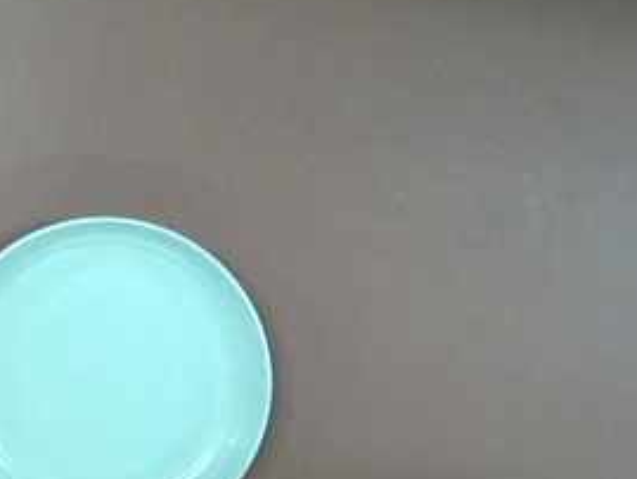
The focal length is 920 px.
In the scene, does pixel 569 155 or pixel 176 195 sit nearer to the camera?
pixel 176 195

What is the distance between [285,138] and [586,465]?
28.6 cm

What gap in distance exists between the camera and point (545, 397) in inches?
24.01

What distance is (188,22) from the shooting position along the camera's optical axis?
1.836 feet

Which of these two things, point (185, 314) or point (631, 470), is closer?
point (185, 314)

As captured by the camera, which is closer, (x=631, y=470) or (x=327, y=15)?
(x=327, y=15)

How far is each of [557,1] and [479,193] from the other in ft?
0.41

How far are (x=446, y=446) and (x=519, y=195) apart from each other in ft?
0.54

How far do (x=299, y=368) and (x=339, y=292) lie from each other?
53 mm

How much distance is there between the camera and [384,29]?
0.59 meters

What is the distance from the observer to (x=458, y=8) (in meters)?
0.60

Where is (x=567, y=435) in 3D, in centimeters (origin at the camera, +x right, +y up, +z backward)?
(15.7, -12.6, -61.3)

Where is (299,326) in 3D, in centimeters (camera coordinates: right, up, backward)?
(-1.3, -5.4, -57.5)

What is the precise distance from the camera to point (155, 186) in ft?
1.82

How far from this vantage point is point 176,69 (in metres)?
0.56

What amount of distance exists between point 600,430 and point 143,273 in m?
0.31

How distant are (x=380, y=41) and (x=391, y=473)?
0.27 m

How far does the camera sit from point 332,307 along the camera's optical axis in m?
0.58

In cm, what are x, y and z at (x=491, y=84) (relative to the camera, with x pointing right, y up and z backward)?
(10.2, 9.3, -60.2)

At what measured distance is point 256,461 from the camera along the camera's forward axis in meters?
0.57

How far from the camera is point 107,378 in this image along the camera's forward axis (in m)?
0.54
